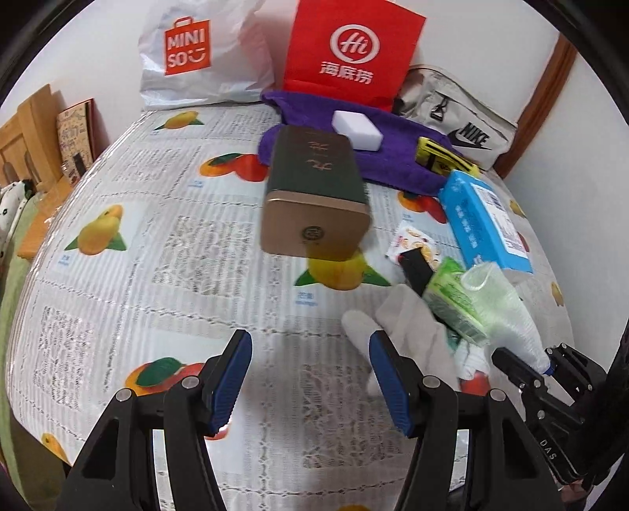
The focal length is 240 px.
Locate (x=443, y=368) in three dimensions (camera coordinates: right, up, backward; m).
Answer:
(0.093, -0.067, -0.142)

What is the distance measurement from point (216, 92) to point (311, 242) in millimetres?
339

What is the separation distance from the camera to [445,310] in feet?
0.544

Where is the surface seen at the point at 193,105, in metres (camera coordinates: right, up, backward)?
(-0.209, 0.301, -0.318)

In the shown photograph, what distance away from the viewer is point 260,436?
128 mm

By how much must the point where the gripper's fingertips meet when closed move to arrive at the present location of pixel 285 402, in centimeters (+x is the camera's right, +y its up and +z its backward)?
(-1.6, -5.1, -1.4)

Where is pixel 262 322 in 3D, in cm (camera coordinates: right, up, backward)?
(-3.5, -3.6, -17.1)

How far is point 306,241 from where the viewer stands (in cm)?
19.0

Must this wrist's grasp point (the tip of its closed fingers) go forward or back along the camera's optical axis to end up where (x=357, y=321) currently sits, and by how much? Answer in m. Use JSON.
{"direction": "forward", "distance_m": 0.039}

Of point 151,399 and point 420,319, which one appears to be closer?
point 151,399

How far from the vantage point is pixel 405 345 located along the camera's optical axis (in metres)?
0.159

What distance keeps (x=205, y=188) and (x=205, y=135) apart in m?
0.124

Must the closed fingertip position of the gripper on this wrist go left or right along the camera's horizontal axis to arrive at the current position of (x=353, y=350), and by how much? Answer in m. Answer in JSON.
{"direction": "right", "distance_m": 0.033}

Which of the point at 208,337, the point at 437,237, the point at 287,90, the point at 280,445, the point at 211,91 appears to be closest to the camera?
the point at 280,445

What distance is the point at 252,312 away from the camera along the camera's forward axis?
0.567 feet

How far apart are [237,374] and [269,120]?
377mm

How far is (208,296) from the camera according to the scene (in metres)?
0.170

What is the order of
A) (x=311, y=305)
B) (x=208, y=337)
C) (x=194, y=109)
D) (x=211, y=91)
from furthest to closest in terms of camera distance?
(x=194, y=109) > (x=211, y=91) > (x=311, y=305) > (x=208, y=337)

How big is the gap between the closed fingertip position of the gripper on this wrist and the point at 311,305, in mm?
57

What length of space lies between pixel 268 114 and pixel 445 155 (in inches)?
11.55

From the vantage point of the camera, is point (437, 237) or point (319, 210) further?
point (437, 237)

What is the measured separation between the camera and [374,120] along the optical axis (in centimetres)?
38.5

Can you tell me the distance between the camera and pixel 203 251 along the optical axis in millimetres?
189

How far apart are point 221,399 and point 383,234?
22.3 cm

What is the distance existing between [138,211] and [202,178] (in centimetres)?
7.9

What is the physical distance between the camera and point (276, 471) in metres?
0.117

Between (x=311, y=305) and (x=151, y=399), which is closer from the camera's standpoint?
(x=151, y=399)
